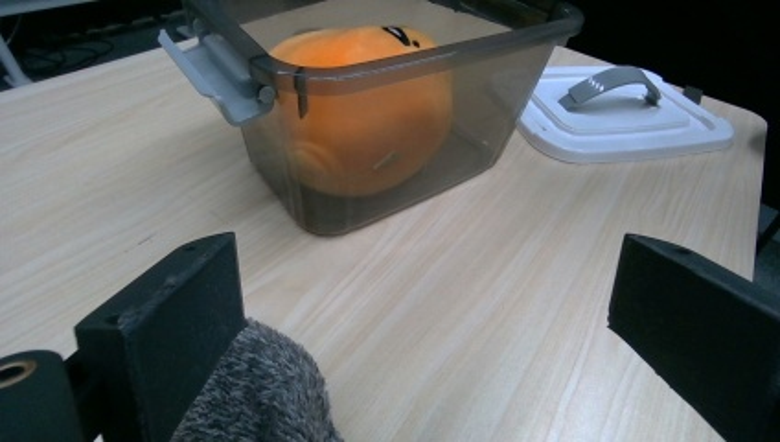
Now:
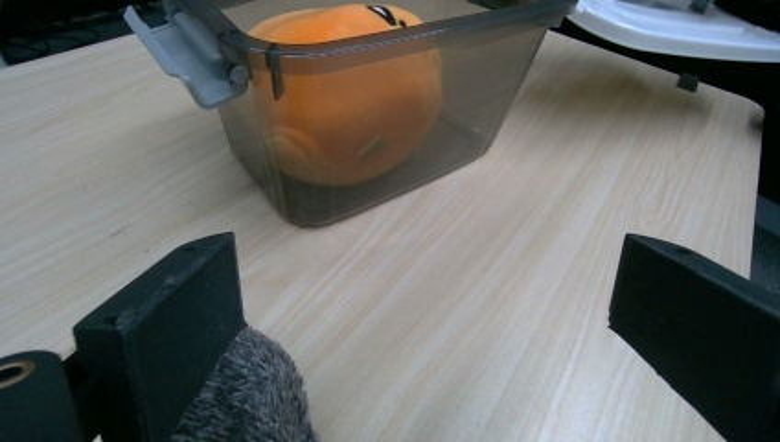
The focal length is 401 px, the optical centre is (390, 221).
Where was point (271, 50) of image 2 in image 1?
[298, 73]
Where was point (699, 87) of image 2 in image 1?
[703, 100]
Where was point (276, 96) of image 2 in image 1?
[301, 115]
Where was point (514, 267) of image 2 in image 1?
[522, 276]
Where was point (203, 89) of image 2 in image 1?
[232, 107]
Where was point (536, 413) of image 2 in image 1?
[544, 416]
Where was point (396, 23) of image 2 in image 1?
[410, 43]
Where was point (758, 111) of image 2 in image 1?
[761, 125]
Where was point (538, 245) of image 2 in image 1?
[545, 255]
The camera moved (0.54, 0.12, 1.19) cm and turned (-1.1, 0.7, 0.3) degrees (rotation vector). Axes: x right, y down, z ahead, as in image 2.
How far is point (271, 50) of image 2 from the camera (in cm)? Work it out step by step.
Match in image 1: (298, 73)
Lens distortion: small
With the camera's turn undone = (298, 73) rotated by (1.1, -0.7, -0.3) degrees = (291, 64)
Disparity in x = 291 - 271 = 20 px
Pixels from centre = 291 - 390 = -99 px
Depth = (focal length × move right - pixels from centre × move ahead) / disparity = (401 × 0.54 - (-99) × 1.19) / 20 = (216.54 - (-117.81)) / 20 = 334.35 / 20 = 16.7 cm
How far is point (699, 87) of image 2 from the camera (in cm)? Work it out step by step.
Match in image 1: (703, 100)
Lens distortion: small
With the camera's turn undone = (703, 100) rotated by (1.1, -0.7, -0.3) degrees = (696, 91)
Disparity in y = 91 - 87 = 4 px, too small to triangulate
Estimated depth ≈ 47.8 cm
